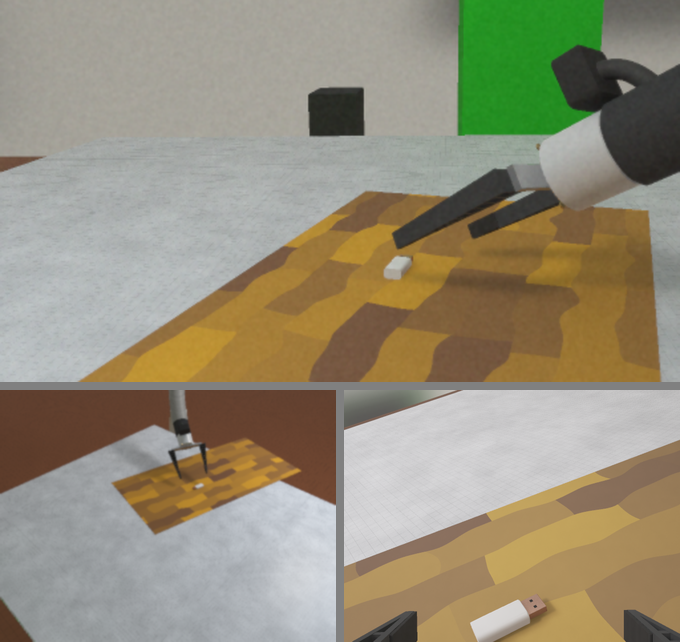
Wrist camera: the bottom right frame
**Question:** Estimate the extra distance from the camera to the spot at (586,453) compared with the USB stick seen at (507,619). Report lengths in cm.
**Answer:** 19.3

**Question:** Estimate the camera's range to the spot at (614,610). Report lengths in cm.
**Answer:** 19.3

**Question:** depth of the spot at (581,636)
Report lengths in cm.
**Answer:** 18.3

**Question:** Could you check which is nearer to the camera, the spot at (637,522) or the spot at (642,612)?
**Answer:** spot at (642,612)

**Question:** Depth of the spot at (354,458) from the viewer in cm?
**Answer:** 51.8

